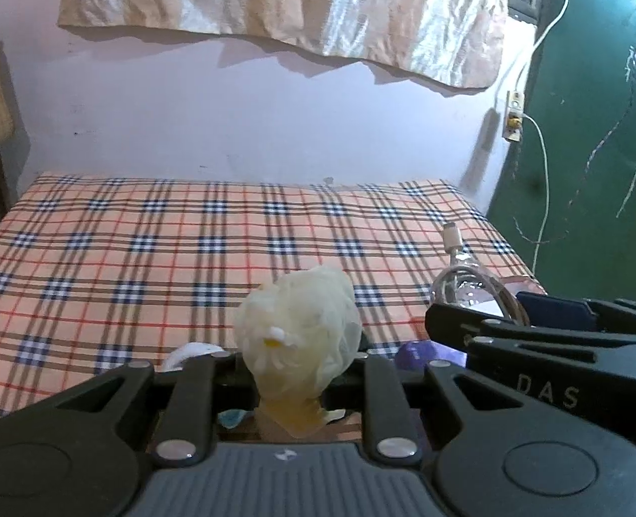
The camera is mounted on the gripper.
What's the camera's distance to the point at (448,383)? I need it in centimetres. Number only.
8.5
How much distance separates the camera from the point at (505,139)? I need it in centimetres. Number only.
105.4
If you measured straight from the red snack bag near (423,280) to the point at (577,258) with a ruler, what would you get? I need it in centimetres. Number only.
red snack bag not visible
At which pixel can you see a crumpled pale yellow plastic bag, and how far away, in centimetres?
(300,327), 9.8 cm
